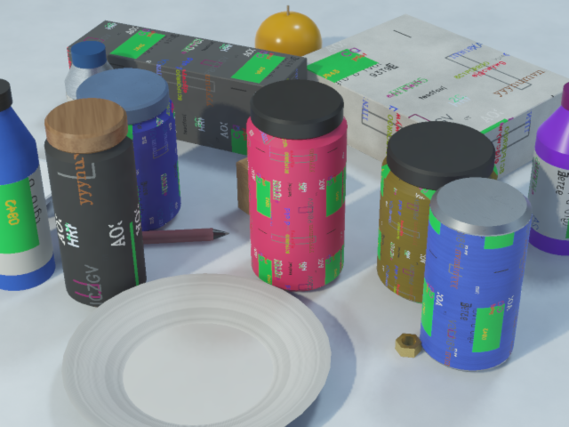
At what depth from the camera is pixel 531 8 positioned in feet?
4.16

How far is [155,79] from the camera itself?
868 mm

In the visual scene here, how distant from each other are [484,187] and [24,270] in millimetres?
350

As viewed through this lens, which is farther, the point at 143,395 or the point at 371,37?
the point at 371,37

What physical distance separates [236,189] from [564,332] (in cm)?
31.2

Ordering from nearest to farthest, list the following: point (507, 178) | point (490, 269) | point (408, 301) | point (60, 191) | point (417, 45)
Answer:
point (490, 269), point (60, 191), point (408, 301), point (507, 178), point (417, 45)

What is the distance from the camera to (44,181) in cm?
94.6

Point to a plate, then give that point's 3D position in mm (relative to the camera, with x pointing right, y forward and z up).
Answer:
(196, 356), at (-61, 764, -100)

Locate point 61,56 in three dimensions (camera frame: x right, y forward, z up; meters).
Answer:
(-0.240, 1.174, 0.169)

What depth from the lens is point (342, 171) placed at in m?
0.79

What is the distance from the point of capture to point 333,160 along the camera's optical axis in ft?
2.53

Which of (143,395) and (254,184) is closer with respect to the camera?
(143,395)

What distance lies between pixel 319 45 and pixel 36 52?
0.31 m

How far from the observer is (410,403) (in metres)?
0.73

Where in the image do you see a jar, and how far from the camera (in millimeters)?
(95, 198), 755 millimeters

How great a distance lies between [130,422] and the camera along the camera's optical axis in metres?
0.70

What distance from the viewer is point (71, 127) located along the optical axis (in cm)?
74.0

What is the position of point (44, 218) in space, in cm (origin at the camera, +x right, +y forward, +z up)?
(-18.1, 82.2, -0.4)

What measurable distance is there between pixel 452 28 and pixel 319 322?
56.0 cm
